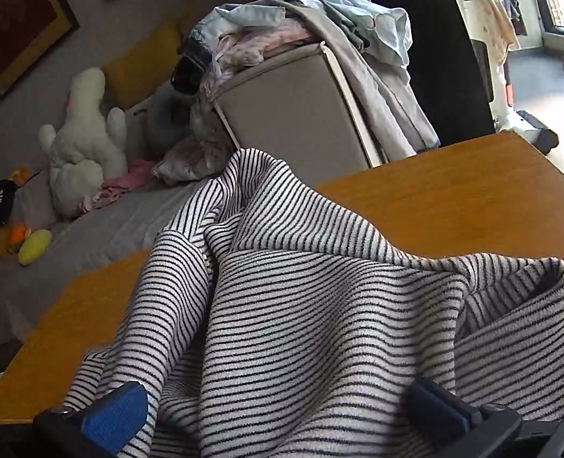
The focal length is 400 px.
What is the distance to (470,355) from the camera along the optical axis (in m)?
0.133

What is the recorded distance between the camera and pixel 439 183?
0.318 meters

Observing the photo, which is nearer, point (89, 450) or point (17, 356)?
point (89, 450)

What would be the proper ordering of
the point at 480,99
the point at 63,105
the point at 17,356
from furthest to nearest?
the point at 63,105, the point at 480,99, the point at 17,356

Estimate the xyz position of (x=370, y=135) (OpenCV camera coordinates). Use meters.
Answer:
(0.188, -0.204, 0.834)

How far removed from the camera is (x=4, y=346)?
4.665 ft

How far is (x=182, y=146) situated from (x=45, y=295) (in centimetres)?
68.5

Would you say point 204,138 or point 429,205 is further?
point 204,138

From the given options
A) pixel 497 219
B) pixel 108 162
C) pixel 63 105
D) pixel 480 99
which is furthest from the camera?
pixel 63 105

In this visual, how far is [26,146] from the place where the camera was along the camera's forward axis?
193.6 cm

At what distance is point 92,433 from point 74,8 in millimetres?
2058

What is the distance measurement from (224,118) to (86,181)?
37.81 inches

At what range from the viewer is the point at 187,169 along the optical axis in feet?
3.325

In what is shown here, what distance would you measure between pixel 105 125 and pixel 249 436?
5.245 ft

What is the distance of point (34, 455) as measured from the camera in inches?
2.82

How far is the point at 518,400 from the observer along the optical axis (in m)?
0.114

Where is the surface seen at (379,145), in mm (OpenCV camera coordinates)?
(221, -196, 889)

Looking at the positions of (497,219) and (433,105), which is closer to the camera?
(497,219)

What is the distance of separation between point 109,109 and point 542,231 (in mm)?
1739

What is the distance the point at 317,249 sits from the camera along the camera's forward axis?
172mm

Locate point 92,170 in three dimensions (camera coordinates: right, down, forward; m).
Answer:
(-0.758, -0.257, 1.483)

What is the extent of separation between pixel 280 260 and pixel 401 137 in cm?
82.7

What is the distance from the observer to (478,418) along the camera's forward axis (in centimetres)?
8.5
